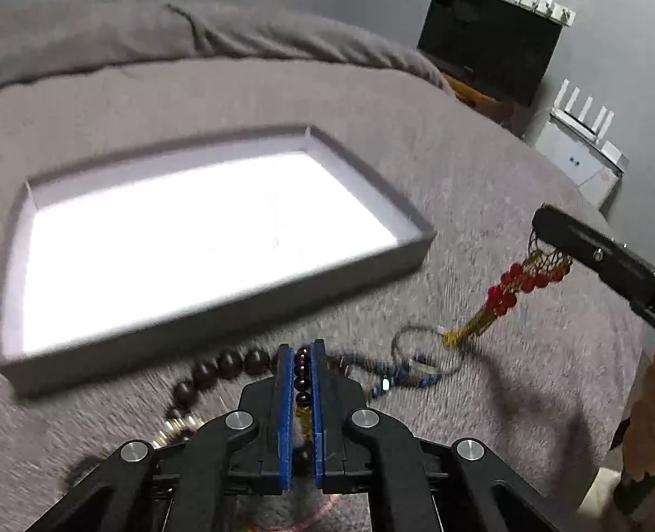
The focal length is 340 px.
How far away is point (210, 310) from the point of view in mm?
156

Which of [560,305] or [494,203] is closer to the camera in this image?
[560,305]

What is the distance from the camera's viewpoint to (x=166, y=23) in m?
0.525

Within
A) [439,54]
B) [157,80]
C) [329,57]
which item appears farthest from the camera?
[439,54]

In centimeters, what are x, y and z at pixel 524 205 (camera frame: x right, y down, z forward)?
(27.2, -8.4, 40.8)

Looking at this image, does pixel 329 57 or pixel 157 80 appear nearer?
pixel 157 80

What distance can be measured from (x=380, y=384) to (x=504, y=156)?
0.536m

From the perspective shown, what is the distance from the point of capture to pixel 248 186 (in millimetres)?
291

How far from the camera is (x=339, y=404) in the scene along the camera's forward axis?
86mm

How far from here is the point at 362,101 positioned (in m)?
0.557

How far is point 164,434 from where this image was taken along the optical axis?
0.134 metres

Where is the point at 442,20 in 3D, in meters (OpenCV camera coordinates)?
(0.607, -1.244, 1.323)

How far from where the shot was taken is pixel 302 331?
196 millimetres

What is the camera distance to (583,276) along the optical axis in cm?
34.3

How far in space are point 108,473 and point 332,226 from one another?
242 millimetres

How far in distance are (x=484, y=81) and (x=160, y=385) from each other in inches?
66.34

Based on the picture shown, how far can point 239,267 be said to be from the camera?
22.4cm

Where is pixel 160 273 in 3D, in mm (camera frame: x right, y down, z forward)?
(-111, 5, 206)

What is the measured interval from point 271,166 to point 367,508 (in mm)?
295

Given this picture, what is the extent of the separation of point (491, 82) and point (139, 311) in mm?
1643

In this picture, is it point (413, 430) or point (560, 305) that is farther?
point (560, 305)

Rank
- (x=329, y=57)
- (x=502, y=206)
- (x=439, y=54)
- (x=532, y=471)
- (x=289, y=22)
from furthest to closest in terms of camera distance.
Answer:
1. (x=439, y=54)
2. (x=329, y=57)
3. (x=289, y=22)
4. (x=502, y=206)
5. (x=532, y=471)

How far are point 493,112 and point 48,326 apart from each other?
1.661m
